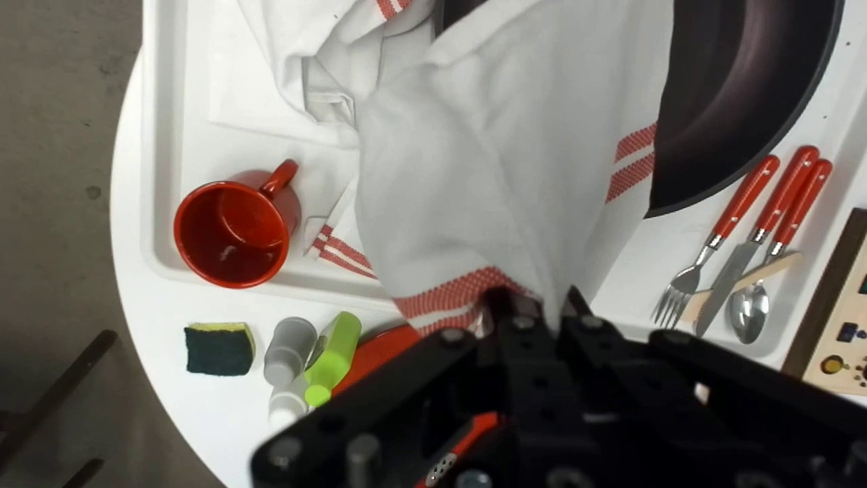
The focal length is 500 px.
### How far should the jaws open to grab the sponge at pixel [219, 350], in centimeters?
7.0 cm or so.

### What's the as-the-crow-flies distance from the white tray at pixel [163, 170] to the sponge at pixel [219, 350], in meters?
0.188 m

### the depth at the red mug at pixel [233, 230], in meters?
Its depth is about 0.481 m.

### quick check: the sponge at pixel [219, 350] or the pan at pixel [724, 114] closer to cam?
The pan is nearer the lens.

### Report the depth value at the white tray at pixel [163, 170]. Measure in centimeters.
It's roughly 45.1 cm from the lens.

